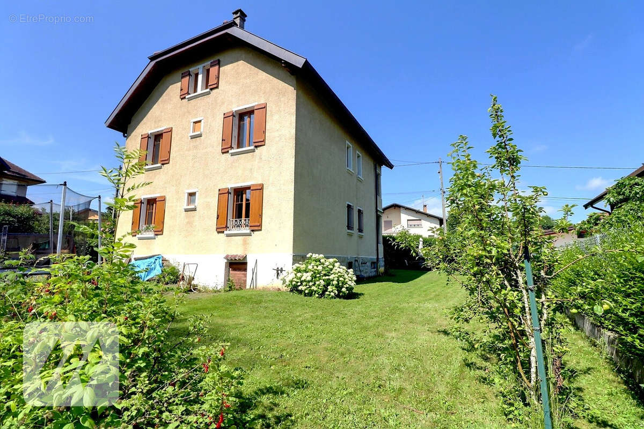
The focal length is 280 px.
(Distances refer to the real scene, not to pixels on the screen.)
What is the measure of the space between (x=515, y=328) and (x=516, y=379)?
616 mm

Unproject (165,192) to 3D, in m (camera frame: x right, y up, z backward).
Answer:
(-6.86, 0.95, -12.22)

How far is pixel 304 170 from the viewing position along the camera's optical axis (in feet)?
34.7

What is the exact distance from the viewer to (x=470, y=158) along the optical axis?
2.87 m

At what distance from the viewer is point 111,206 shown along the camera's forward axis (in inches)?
76.8

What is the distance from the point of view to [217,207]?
426 inches

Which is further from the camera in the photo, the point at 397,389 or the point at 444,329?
the point at 444,329

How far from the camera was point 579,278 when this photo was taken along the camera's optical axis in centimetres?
432

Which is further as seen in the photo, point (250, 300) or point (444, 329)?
point (250, 300)

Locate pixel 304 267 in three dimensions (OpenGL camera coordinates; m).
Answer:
(-0.59, -1.73, -9.12)

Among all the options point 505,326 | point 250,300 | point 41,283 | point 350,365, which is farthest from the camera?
point 250,300

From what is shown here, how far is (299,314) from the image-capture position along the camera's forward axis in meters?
6.22

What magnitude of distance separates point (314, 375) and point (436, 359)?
166cm

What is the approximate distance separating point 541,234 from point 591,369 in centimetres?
205

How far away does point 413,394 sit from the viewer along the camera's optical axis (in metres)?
2.81

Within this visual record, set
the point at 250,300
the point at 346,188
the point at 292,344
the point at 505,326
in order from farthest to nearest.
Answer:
the point at 346,188 → the point at 250,300 → the point at 292,344 → the point at 505,326

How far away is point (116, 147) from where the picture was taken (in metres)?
2.19

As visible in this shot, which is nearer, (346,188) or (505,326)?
(505,326)

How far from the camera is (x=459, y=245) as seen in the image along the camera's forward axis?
3127mm

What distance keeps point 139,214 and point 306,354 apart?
12.3 meters

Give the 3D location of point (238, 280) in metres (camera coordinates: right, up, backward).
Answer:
(-3.08, -2.41, -10.22)

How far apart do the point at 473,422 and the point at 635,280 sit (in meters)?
2.13

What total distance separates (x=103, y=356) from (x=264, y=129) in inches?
396
